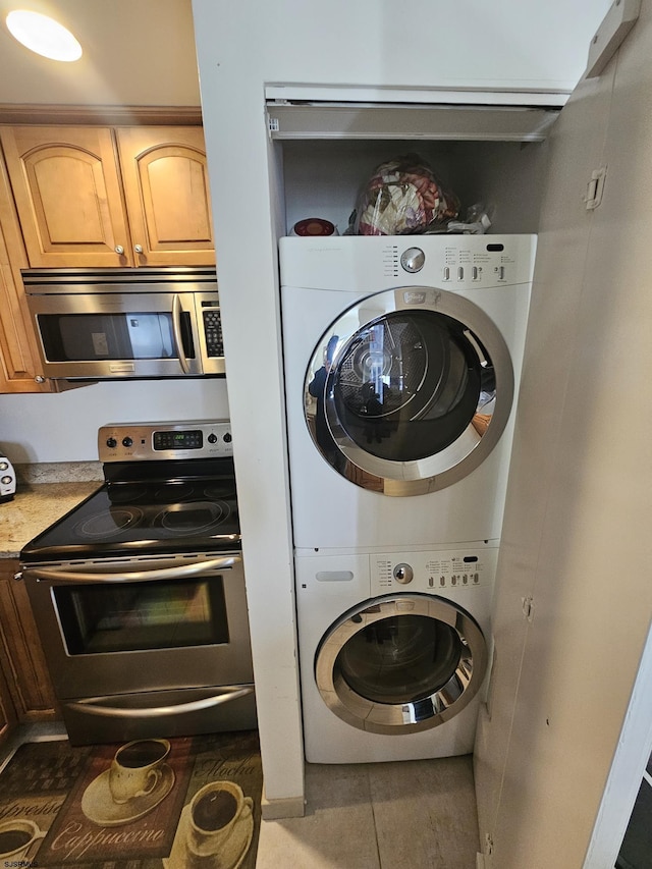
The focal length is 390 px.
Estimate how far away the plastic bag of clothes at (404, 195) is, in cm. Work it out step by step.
Opposite edges: (352, 215), (457, 215)
Real size: about 29.2 cm
Apparent size = 457 - 352 = 105 px
Depth = focal length * real size / apparent size = 390 * 29.2 / 105 = 108.5 cm
